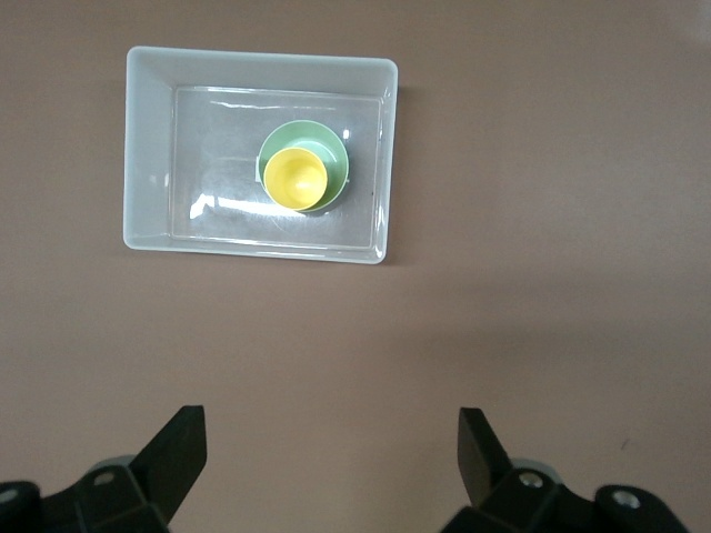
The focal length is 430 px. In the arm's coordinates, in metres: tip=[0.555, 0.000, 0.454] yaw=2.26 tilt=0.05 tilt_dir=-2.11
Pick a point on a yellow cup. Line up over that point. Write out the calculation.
Yellow cup: pixel (294, 172)
Spot straight below the gripper: (357, 301)
Gap right in the image ~ -0.073 m
Gap up in the image ~ 0.170 m
Image right, in the arm's axes = (cos(yaw), sin(yaw)) = (cos(2.26), sin(2.26)) = (-0.636, 0.772)
Image up, in the arm's axes = (-sin(yaw), cos(yaw)) = (-0.772, -0.636)
Move = gap right * image right + gap up * image up = -0.073 * (-0.636, 0.772) + 0.170 * (-0.772, -0.636) = (-0.085, -0.164) m
Target = tip + move = (0.555, 0.000) + (-0.085, -0.164) = (0.470, -0.164) m
Distance to move = sqrt((-0.085)**2 + (-0.164)**2) = 0.185 m
Lined up to begin with (within 0.02 m)? 0.185 >= 0.02, so no
